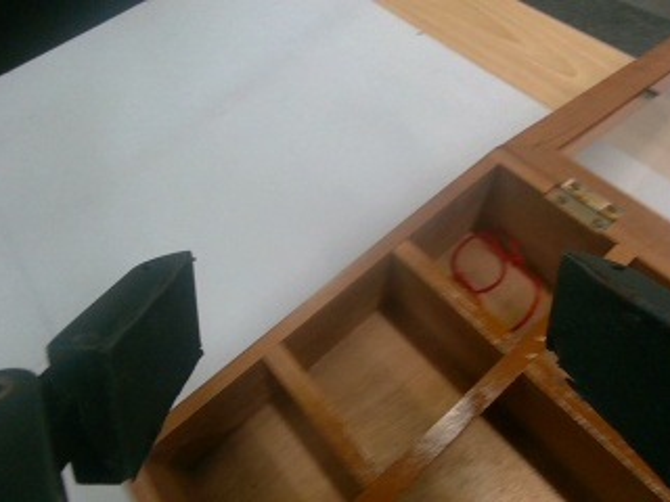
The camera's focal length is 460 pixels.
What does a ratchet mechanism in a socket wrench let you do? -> It lets you turn a fastener in one direction while swinging the handle back freely without removing the socket.
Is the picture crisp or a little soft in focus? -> It is a little soft and grainy rather than crisp.
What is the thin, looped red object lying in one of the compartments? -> It looks like a thin red band or cord, such as a rubber band.
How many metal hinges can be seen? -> One
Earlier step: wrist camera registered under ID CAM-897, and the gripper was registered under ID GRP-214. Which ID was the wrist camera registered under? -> CAM-897
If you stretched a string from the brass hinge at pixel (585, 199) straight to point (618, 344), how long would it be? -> The brass hinge at pixel (585, 199) and point (618, 344) sit about 12.2 cm from each other.
